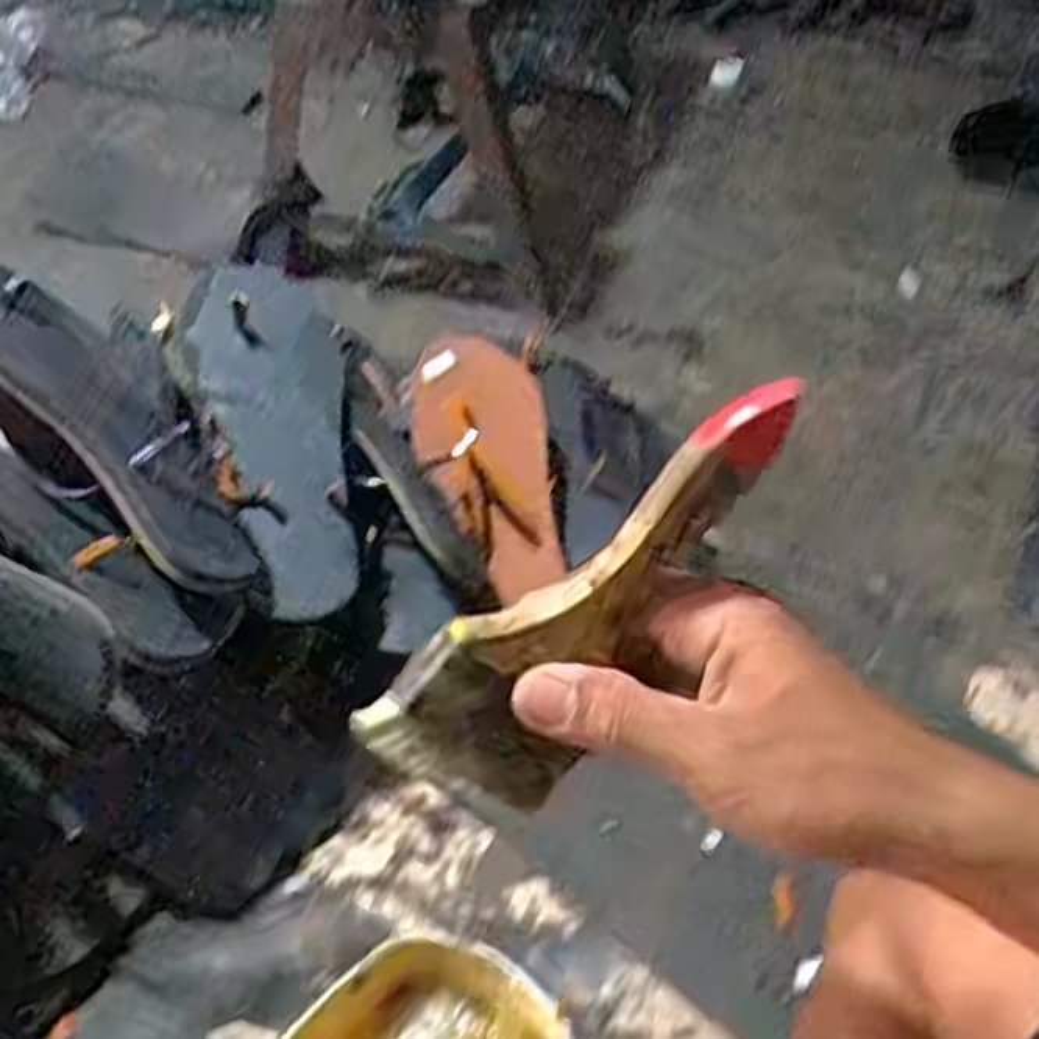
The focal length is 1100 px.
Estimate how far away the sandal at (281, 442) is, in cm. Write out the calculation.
Endpoints: (229, 265), (346, 603)
Real span ≈ 21.8 cm
Span in the image = √((346 - 229)² + (603 - 265)²) = 358 px
Distance from the camera = focal length × real span / span in the image = 1100 × 21.8 / 358 = 67.0 cm
